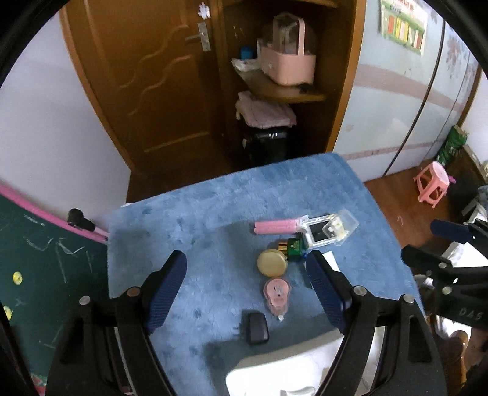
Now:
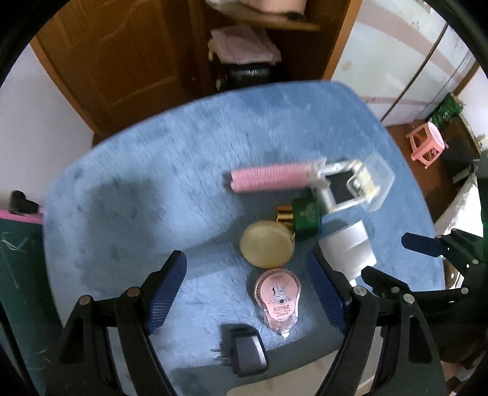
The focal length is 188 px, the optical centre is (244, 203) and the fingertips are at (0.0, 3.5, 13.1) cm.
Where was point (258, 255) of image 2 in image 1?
[266, 268]
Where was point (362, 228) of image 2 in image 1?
[333, 258]
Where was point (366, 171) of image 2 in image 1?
[338, 221]
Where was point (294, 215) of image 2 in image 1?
[288, 247]
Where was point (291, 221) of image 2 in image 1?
[286, 251]
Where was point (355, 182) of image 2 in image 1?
[329, 228]
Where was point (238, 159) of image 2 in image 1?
[259, 215]
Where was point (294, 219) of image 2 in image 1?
[287, 249]
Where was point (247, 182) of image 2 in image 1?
[263, 228]
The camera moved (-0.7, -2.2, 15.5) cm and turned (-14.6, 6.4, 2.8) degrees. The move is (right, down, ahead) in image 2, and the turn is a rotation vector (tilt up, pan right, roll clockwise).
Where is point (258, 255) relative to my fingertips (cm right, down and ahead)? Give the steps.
Same point in image 1: (266, 268)
Lens distortion: too large to triangulate
Depth by eye ≈ 17.3 cm
Right of the camera = (x − centre x) × depth / focal length = (258 − 244) × 17.3 / 188 = 1.3 cm
Down from the camera = (y − centre y) × depth / focal length = (255 − 203) × 17.3 / 188 = 4.8 cm
Offset = (right, down, depth) − fingertips = (1.3, 4.8, 17.3) − (0.0, 3.5, 13.1) = (1.3, 1.3, 4.2) cm
Between the fingers? no
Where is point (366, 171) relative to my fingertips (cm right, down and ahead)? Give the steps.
Same point in image 1: (338, 221)
Lens distortion: too large to triangulate
Depth by eye ≈ 20.7 cm
Right of the camera ≈ 15.9 cm
Down from the camera ≈ -4.2 cm
Offset = (right, down, depth) − fingertips = (15.9, -4.2, 20.7) − (0.0, 3.5, 13.1) = (15.9, -7.7, 7.6) cm
Between the fingers? no
